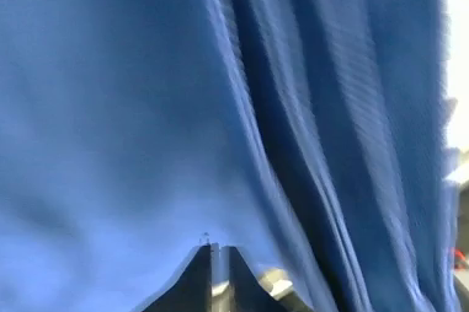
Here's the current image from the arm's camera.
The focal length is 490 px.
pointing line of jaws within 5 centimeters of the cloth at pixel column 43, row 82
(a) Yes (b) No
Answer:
b
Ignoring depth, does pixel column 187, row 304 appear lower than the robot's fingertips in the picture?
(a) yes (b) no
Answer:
a
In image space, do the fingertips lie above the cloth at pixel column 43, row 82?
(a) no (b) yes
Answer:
a
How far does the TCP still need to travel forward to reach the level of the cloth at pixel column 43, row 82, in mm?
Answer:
17 millimeters
